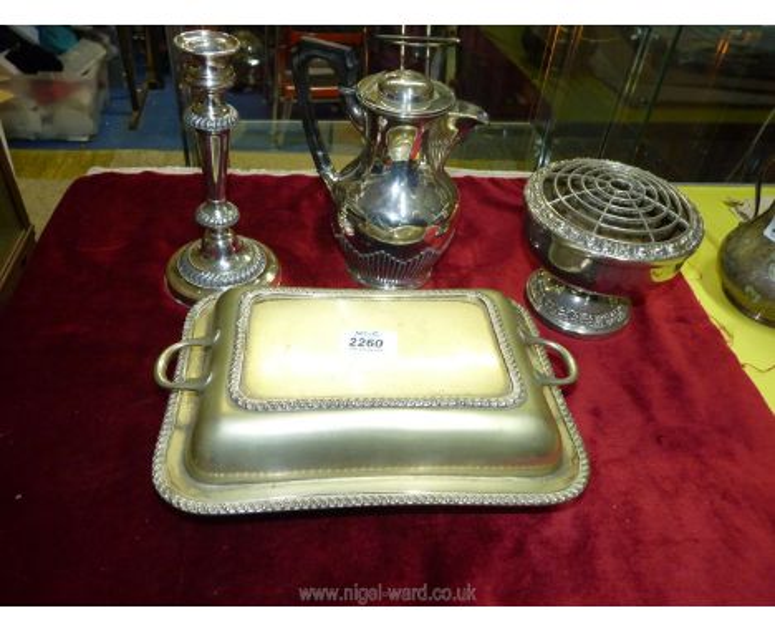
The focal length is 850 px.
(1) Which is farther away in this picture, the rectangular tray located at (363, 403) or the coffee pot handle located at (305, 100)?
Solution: coffee pot handle
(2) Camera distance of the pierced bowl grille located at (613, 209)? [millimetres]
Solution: 685
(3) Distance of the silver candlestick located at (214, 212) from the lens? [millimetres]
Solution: 728
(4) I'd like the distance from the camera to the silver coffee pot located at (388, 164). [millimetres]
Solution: 675
